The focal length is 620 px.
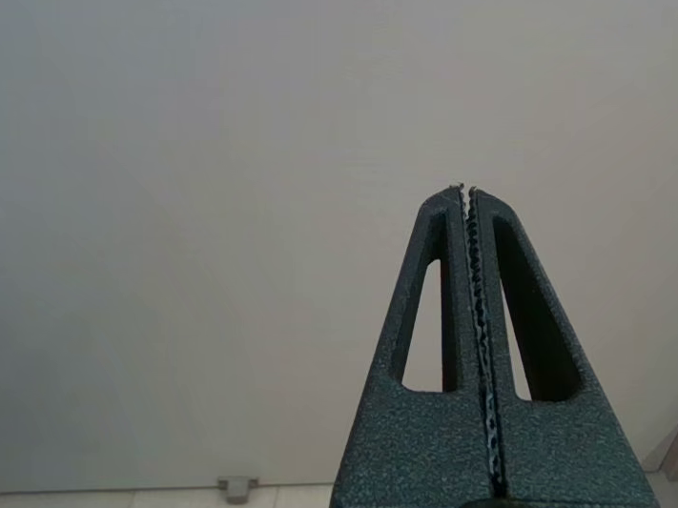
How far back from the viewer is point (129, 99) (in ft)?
1.646

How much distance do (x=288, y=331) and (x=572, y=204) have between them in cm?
30.8

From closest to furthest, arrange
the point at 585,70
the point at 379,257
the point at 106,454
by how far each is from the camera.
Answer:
the point at 585,70
the point at 379,257
the point at 106,454

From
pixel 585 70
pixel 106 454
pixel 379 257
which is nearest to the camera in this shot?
pixel 585 70

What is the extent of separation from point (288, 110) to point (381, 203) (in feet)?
0.373

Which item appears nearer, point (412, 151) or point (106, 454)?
point (412, 151)

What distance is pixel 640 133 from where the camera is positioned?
1.551 feet

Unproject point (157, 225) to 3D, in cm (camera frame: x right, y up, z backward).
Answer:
(-16.1, 2.6, -57.5)

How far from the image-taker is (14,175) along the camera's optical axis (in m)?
0.554

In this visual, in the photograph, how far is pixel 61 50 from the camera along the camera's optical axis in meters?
0.483

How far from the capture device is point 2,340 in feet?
2.226

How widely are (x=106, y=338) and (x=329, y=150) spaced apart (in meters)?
0.329

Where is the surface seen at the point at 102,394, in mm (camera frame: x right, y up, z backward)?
(-261, -156, -723)

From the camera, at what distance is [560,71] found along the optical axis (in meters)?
0.449

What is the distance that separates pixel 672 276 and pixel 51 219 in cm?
57.7

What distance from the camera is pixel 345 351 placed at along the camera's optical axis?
65.6cm

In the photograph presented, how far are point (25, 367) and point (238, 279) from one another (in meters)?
0.276

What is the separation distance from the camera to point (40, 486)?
0.840 m

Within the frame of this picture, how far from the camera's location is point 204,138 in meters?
0.516

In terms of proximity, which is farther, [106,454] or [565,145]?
[106,454]

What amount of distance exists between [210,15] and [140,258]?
24.7 cm

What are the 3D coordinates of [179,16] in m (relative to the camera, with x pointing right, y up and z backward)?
(-0.114, 0.172, -0.456)
